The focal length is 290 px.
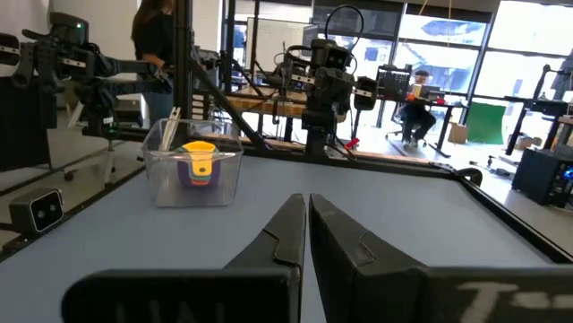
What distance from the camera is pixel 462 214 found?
495 millimetres

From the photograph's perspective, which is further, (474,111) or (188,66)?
(474,111)

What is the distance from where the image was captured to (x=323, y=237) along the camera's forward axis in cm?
8.1

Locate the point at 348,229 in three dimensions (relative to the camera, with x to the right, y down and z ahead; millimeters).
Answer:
(17, 17, 76)

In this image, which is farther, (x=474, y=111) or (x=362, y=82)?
(x=474, y=111)

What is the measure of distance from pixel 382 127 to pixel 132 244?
3.747 metres

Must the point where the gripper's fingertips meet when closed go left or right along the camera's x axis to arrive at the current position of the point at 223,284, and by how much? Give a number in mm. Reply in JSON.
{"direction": "left", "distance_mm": 18}

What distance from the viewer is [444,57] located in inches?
143.65

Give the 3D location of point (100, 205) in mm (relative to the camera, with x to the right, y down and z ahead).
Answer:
(-257, 59, 403)

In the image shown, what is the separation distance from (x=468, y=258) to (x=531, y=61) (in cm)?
442.5

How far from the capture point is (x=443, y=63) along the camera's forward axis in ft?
12.021

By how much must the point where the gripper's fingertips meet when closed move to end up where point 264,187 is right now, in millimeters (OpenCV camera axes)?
(-45, 26, 398)

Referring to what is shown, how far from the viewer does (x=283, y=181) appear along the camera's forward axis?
1.769ft

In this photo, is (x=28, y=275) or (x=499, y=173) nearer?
(x=28, y=275)

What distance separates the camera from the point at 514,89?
3624 millimetres

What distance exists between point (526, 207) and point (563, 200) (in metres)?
0.469

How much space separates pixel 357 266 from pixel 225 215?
373 millimetres

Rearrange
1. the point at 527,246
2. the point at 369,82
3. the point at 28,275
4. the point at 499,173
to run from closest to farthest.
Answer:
the point at 28,275 < the point at 527,246 < the point at 369,82 < the point at 499,173

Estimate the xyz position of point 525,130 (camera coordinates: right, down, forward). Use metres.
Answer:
(2.844, -0.375, 3.391)

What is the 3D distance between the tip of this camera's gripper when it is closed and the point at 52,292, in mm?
297

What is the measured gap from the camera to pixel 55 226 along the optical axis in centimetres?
37.1

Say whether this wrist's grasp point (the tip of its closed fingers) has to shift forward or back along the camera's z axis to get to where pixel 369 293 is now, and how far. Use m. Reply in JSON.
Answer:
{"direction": "back", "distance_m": 0.058}

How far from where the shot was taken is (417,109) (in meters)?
3.516

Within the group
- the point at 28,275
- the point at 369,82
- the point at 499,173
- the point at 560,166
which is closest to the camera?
the point at 28,275

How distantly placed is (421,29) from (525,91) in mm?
1533

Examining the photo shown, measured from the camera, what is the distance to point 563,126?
3.033 meters

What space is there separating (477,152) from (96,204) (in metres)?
4.186
